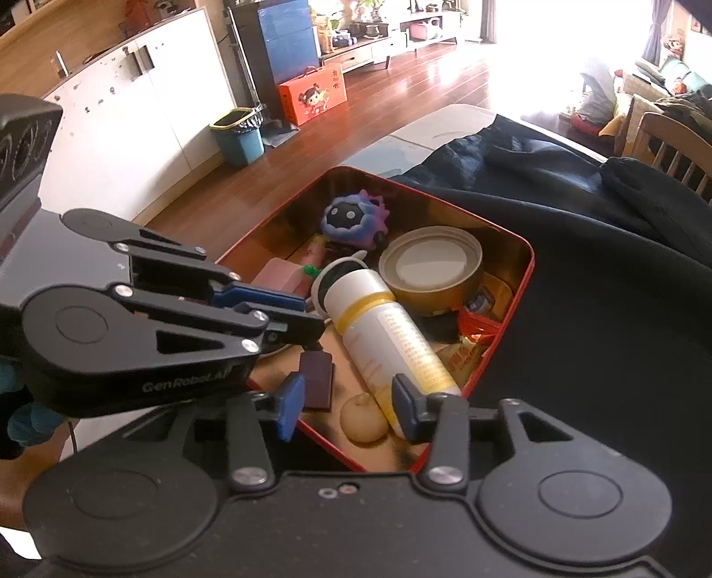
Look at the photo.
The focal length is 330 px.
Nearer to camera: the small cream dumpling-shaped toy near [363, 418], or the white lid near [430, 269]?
The small cream dumpling-shaped toy is closer.
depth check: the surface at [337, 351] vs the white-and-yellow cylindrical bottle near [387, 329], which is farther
The surface at [337, 351] sits farther back.
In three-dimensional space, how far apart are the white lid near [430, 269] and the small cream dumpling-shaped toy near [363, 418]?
My estimate is 4.4 inches.
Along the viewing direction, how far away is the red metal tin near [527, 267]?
Roughly 7.6 inches from the viewpoint.
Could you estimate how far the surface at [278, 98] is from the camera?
The camera is 70.1 inches from the surface at [278, 98].
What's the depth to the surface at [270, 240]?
10.2 inches or so.
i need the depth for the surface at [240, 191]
The camera is 62.9 inches from the surface at [240, 191].
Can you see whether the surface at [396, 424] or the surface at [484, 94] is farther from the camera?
I'd go with the surface at [484, 94].
